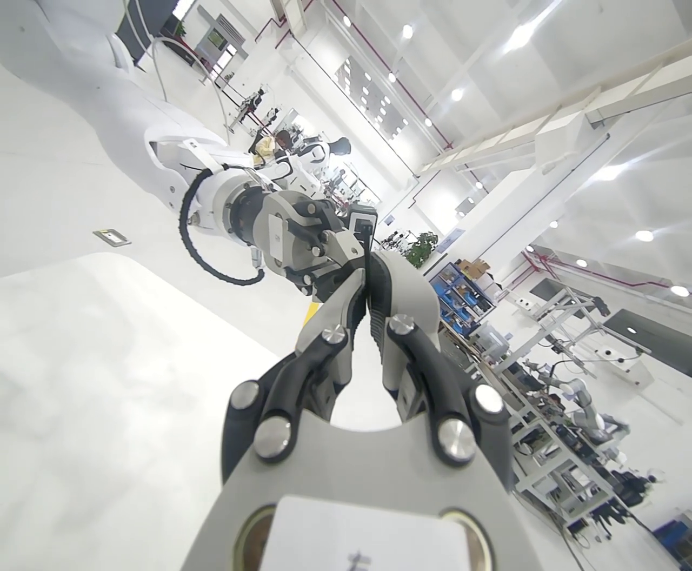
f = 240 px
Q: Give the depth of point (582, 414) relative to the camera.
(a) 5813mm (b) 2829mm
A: b
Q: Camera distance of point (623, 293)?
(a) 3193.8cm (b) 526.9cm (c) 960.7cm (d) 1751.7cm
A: c
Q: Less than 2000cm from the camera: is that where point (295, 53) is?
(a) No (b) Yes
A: b
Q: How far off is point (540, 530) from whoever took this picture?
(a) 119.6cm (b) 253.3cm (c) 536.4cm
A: b
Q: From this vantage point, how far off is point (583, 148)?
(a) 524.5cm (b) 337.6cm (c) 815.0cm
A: a
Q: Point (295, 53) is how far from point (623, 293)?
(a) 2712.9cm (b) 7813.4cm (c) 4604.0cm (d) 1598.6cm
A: d
